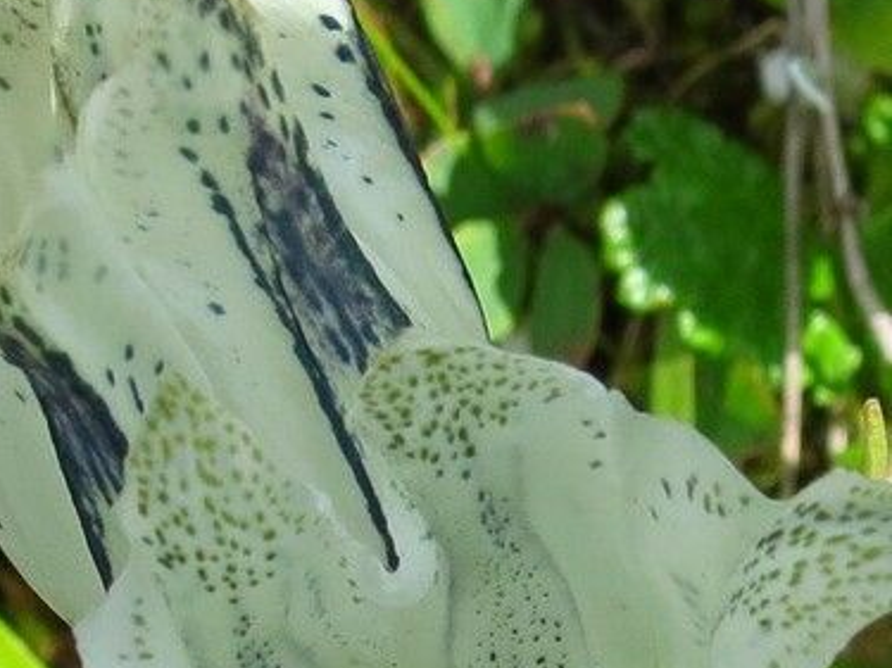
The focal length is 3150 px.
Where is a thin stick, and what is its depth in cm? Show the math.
Position in the image: (793, 295)
Edges: (783, 495), (793, 101)
Size in the image = sqrt((793 - 783)**2 + (495 - 101)**2) = 394 px
True size ~ 2.4 cm
Depth = focal length * true size / size in the image = 3150 * 2.4 / 394 = 19.2 cm
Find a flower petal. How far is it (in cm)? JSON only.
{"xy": [241, 224], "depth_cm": 13.7}
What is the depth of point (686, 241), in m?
0.198
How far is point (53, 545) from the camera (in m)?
0.139
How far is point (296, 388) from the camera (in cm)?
13.9
